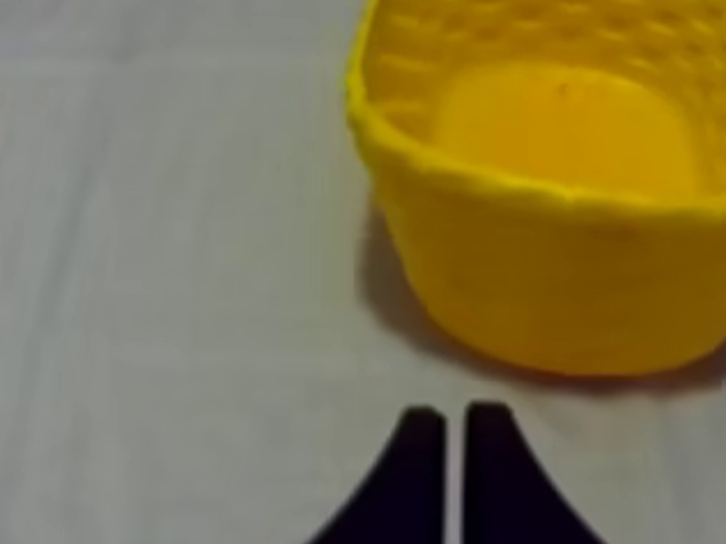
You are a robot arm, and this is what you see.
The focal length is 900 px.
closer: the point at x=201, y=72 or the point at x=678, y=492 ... The point at x=678, y=492.
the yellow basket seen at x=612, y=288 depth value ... 10.5in.
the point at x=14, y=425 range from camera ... 11.9in.
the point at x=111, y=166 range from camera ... 15.4in.
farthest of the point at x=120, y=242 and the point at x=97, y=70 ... The point at x=97, y=70.
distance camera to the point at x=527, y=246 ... 10.3in.
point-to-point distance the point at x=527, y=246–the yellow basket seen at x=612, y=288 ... 1.2in.
